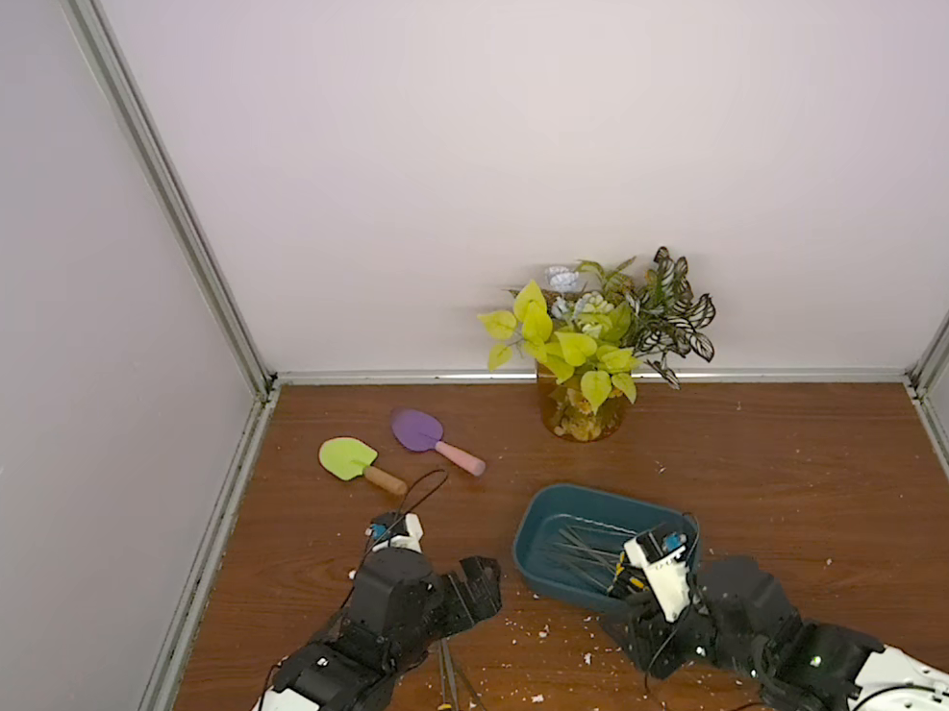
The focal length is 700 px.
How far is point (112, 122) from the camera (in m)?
0.879
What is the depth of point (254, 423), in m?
1.254
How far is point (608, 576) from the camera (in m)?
0.981
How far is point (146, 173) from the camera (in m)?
0.933
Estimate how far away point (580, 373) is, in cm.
98.4
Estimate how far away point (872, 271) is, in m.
1.096
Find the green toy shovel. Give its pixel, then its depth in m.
(350, 460), 1.126 m
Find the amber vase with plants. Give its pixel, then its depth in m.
(592, 327), 1.038 m
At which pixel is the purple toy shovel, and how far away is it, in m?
(423, 434), 1.168 m
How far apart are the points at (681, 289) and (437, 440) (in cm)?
45.9
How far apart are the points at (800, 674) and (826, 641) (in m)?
0.041
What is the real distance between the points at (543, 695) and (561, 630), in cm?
9.0
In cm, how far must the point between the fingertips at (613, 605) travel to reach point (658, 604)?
10.1
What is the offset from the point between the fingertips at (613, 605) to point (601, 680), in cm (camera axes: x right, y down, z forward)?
-0.7, 11.9, 9.6
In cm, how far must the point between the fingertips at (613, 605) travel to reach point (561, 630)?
17.1
